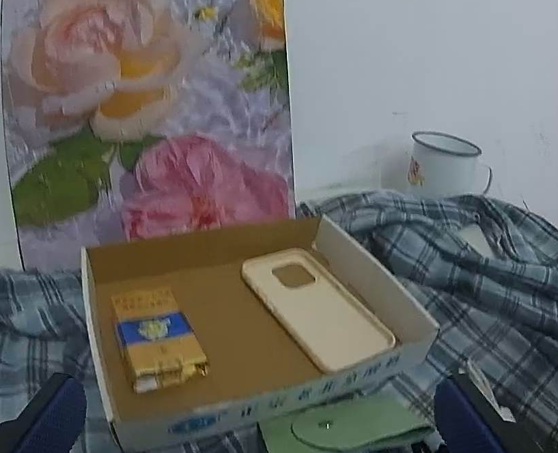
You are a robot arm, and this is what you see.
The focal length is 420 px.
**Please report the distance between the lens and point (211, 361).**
approximately 0.295 meters

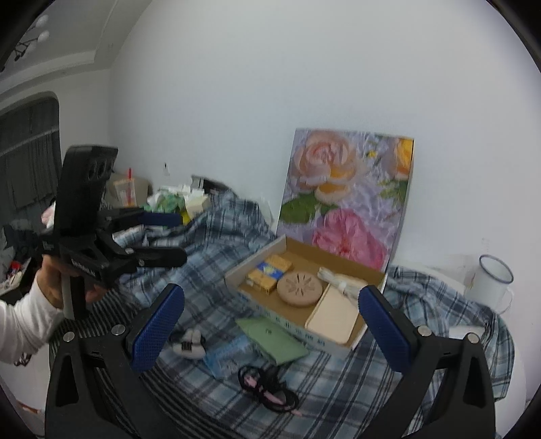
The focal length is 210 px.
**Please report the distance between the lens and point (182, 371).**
approximately 0.217 meters

